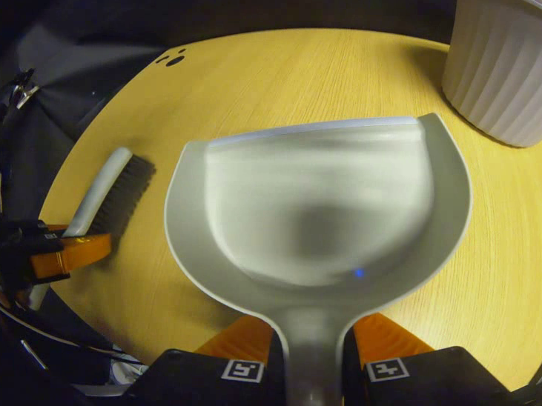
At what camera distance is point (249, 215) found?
169 millimetres

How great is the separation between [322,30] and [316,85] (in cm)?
29.7

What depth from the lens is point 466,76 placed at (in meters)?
0.158

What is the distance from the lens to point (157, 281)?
0.216 meters

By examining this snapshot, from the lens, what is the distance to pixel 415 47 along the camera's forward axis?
0.320 metres

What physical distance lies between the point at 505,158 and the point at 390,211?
207 mm

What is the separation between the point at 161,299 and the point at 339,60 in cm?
46.5

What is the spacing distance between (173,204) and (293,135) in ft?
0.340

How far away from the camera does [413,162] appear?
0.138 m

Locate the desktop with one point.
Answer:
[540, 237]

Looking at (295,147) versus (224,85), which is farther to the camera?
(224,85)

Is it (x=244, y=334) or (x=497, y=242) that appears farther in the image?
(x=497, y=242)

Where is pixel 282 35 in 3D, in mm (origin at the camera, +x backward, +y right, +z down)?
(-428, 5, -445)

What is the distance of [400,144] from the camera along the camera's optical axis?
0.145 meters

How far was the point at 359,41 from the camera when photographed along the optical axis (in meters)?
0.357

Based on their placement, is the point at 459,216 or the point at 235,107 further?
the point at 235,107

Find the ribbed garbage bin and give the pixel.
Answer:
(514, 67)

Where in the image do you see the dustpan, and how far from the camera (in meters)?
[318,215], 0.155 meters

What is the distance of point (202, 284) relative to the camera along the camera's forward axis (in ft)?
0.388

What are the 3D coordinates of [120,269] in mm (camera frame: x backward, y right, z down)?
(-233, -186, 89)
